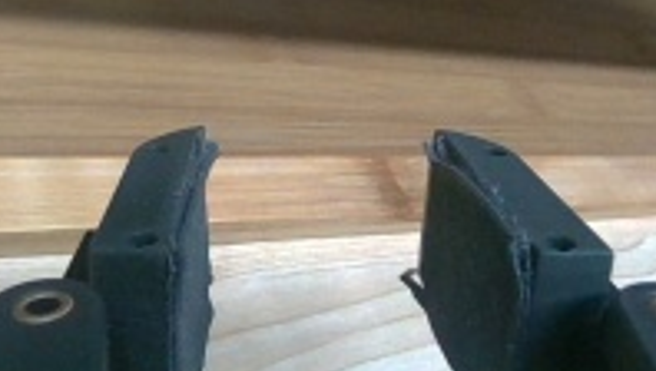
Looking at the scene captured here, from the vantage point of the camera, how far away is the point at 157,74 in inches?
7.82

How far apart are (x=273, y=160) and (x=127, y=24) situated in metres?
0.07

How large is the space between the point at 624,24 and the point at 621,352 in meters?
0.33

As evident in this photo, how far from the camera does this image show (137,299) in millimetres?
75

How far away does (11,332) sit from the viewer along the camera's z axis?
6.6 cm

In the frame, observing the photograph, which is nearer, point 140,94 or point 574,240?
point 574,240

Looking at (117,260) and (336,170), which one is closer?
(117,260)

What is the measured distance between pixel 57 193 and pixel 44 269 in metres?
0.02

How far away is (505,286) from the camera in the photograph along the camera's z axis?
8.1 centimetres

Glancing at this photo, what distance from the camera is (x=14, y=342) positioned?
0.06 metres

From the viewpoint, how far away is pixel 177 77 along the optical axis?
0.660 feet

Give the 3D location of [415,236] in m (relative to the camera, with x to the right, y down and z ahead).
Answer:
(0.024, 0.014, 0.206)

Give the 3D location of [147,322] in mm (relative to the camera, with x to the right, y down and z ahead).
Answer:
(-20, 15, 76)

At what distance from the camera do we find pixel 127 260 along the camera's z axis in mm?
74

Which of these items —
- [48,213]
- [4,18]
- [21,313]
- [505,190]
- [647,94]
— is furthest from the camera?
[647,94]

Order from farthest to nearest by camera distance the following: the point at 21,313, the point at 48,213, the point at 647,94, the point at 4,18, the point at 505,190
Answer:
the point at 647,94 > the point at 4,18 > the point at 48,213 > the point at 505,190 > the point at 21,313

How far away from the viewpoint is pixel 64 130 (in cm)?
17.1

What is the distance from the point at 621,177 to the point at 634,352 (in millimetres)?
200

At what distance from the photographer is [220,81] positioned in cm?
20.9

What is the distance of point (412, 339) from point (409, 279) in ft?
0.05

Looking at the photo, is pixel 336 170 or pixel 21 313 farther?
pixel 336 170

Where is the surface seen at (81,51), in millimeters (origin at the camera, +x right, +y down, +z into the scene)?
(-68, -37, 191)

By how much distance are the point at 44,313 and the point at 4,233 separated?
0.08 meters
